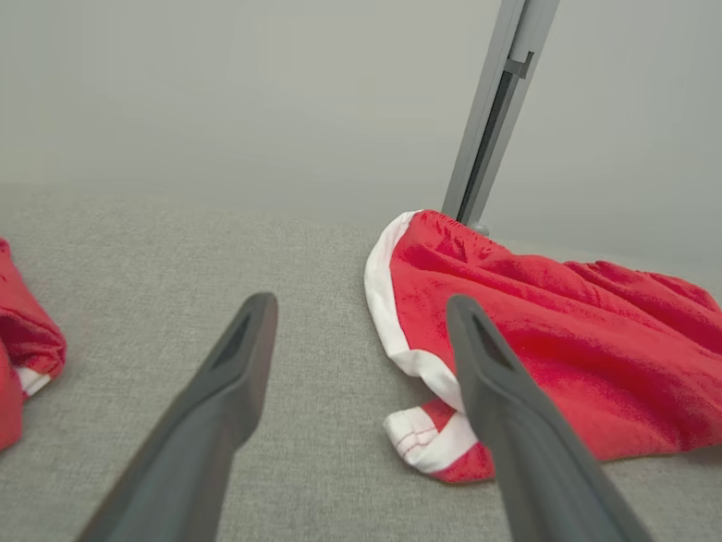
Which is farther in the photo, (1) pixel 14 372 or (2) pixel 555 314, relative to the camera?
(2) pixel 555 314

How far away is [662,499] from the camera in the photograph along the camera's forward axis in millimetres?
202

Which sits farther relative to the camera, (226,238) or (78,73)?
(78,73)

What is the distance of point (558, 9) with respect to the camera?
0.586 meters

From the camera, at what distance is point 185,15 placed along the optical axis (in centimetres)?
56.4

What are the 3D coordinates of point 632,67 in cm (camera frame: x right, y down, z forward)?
(38.2, -28.8, 62.3)

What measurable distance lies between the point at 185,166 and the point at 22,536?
1.926ft

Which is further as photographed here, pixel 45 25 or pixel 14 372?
pixel 45 25

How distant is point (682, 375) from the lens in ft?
0.681

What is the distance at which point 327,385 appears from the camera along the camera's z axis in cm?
23.1

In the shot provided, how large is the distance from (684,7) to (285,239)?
62.8 cm

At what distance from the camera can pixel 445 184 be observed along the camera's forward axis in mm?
706

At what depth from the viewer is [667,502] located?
0.201 meters

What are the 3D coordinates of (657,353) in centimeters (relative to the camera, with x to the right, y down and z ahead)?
(14.6, 4.1, 21.7)

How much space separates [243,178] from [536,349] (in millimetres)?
547

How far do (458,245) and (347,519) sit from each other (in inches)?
8.41

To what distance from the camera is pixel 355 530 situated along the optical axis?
0.568ft

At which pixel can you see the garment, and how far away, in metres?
(598,363), 0.229 metres
